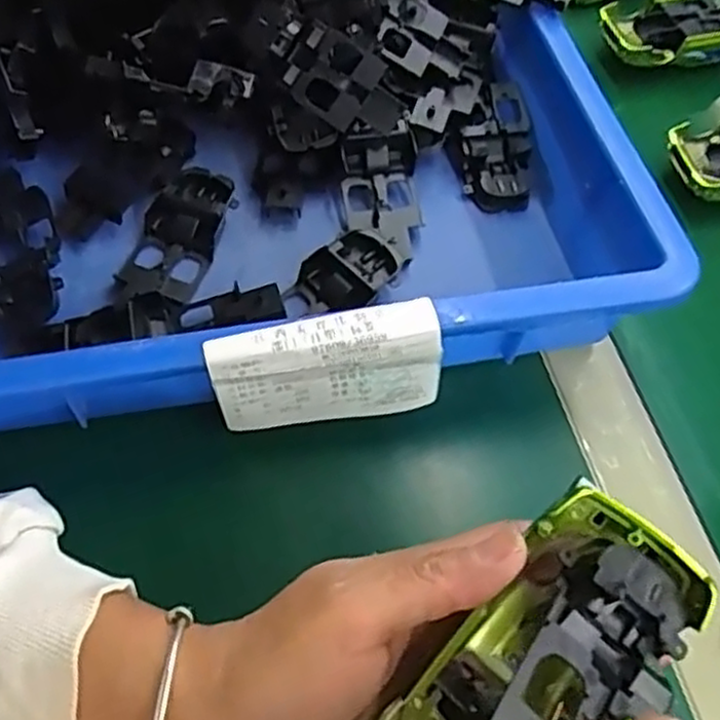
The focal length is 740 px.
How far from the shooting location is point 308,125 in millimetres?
421

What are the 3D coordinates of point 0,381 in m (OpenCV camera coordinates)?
(-0.146, 0.009, 0.291)

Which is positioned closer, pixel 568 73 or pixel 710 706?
pixel 710 706

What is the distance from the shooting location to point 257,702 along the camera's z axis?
0.234 meters

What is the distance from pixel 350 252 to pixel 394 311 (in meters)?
0.089

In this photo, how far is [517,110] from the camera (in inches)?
17.99

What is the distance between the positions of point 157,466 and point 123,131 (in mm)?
203

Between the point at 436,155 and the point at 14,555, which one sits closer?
the point at 14,555

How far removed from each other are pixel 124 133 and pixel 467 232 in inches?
8.40

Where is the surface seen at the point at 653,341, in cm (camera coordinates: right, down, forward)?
(16.0, -1.1, 42.5)

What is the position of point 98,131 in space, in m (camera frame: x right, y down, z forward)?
(-0.156, -0.136, 0.420)

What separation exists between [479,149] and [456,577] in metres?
0.286

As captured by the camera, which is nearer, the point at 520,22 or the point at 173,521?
the point at 173,521

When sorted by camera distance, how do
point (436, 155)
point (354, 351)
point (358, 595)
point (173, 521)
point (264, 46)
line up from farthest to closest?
point (436, 155), point (264, 46), point (173, 521), point (354, 351), point (358, 595)

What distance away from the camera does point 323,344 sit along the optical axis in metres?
0.316

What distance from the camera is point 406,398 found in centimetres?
35.5

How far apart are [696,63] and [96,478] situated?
1.602 feet

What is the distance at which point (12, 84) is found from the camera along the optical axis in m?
0.366

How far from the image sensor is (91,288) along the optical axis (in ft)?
1.302

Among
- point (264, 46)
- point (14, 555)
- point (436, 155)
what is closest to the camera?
point (14, 555)

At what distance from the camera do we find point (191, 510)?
1.164ft

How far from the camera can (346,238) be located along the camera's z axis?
15.77 inches
